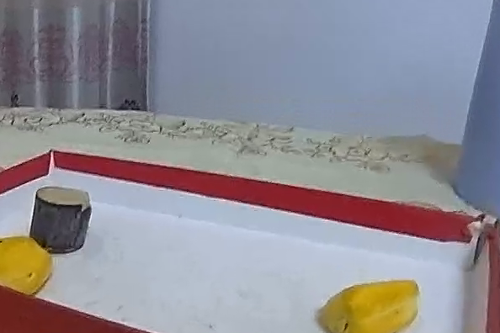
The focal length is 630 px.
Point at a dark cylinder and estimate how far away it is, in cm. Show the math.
Pixel: (59, 218)
Edge pixels: (54, 254), (66, 188)
Apparent size = sqrt((66 - 54)^2 + (254 - 188)^2) = 67 px
Real size: about 4.0 cm
Depth = focal length * real size / apparent size = 630 * 4.0 / 67 = 37.6 cm
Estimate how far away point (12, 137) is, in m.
0.617
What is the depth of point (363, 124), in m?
1.219
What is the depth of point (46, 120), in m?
0.683
